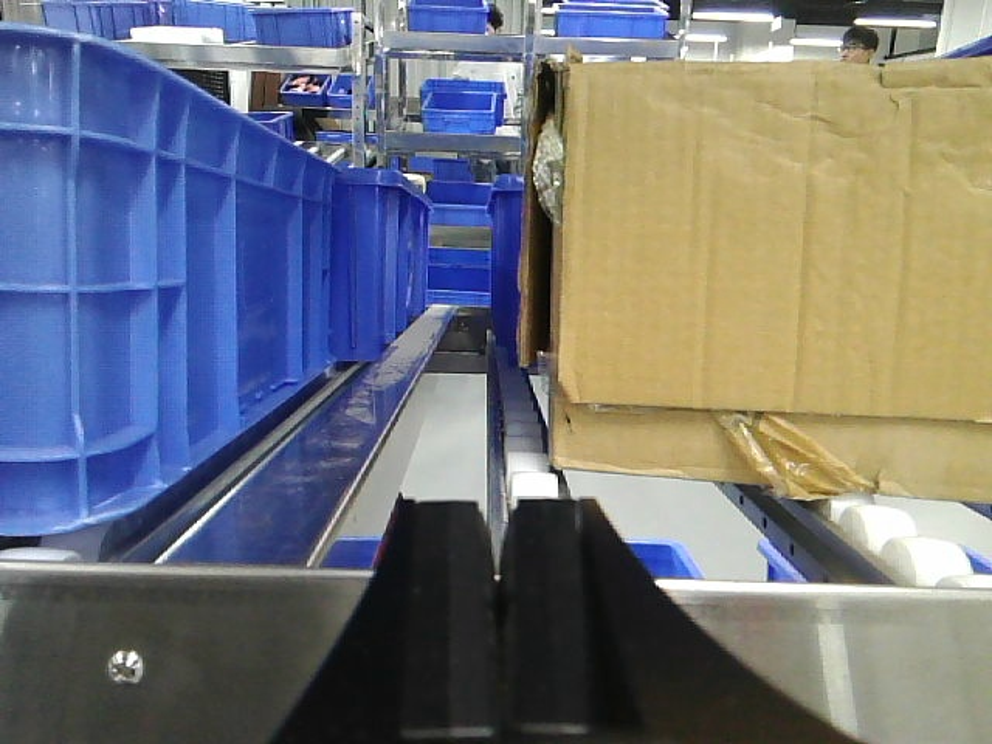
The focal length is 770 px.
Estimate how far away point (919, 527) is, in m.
0.340
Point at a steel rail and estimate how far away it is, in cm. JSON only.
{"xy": [188, 653], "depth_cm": 17.8}
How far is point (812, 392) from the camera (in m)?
0.340
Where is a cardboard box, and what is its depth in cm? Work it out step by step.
Pixel: (760, 250)
Edge pixels: (755, 64), (755, 481)
Span in pixels = 481 - 64 = 417 px
Physical span ≈ 18.4 cm
Depth = focal length * physical span / span in pixels = 770 * 18.4 / 417 = 34.0 cm
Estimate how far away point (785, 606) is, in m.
0.182
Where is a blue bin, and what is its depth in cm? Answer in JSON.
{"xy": [141, 264], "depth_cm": 27.5}
